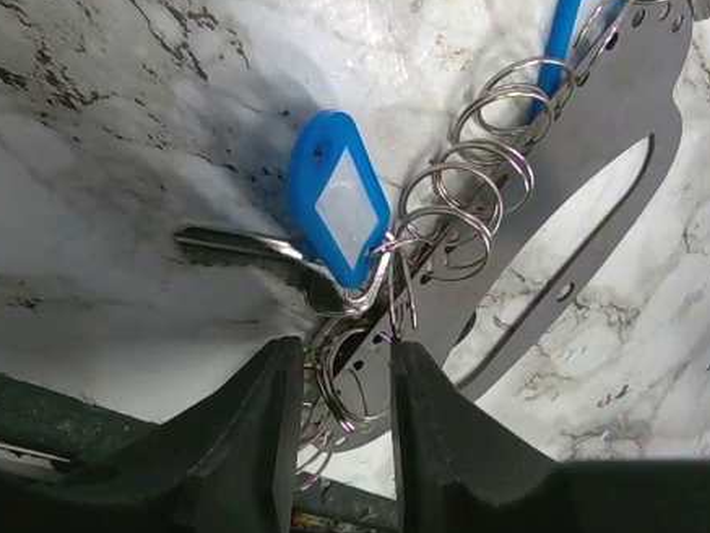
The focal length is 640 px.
Say the depth of the point at 225,54.
About 11.1 centimeters.

what is distance of the point at 281,33 to the camera
About 11.3 centimeters.

Compared with the point at 445,467, is the point at 132,398 closer to the camera?
No.

What's the range from the camera to the point at 364,182?
About 12.9 centimeters.

What's the 3D distance the point at 575,195 to the point at 281,33?
About 10.7 centimeters.

How much distance separates the camera from the point at 575,195?
About 18.4 centimeters.

How far is the point at 364,182 located from the point at 132,398?
About 7.3 centimeters.

